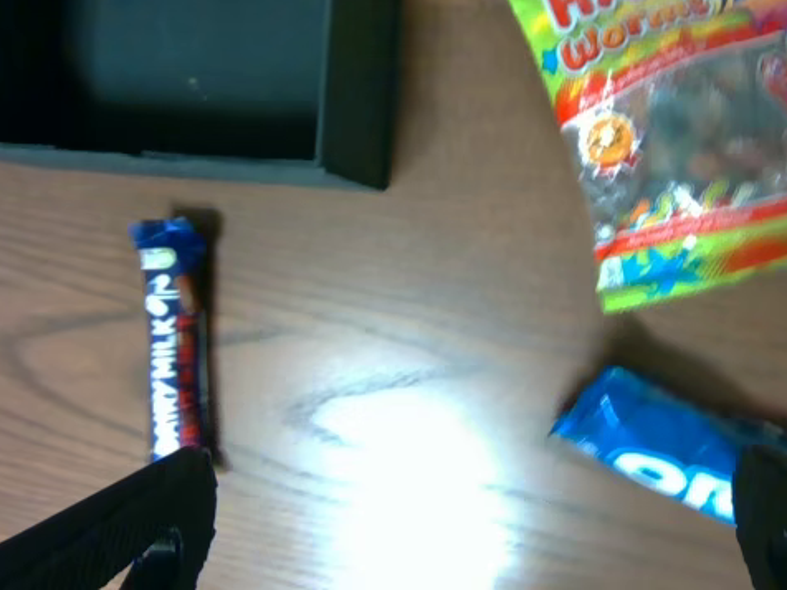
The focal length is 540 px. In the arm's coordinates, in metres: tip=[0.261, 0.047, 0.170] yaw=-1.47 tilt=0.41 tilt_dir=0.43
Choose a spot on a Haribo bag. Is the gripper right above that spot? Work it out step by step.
Haribo bag: at (744, 177)
Where the gripper would land: (517, 344)
Gap right in the image: about 0.097 m
Gap up in the image: about 0.079 m
Image right, in the arm's axes = (cos(yaw), sin(yaw)) = (cos(-1.47), sin(-1.47)) = (0.101, -0.995)
Image up, in the arm's axes = (-sin(yaw), cos(yaw)) = (0.995, 0.101)
Move = gap right * image right + gap up * image up = 0.097 * (0.101, -0.995) + 0.079 * (0.995, 0.101) = (0.088, -0.089) m
Target = tip + move = (0.261, 0.047) + (0.088, -0.089) = (0.349, -0.042) m
Length of the move = sqrt(0.088^2 + (-0.089)^2) = 0.125 m
Lined up (within 0.02 m)? 0.125 >= 0.02, so no
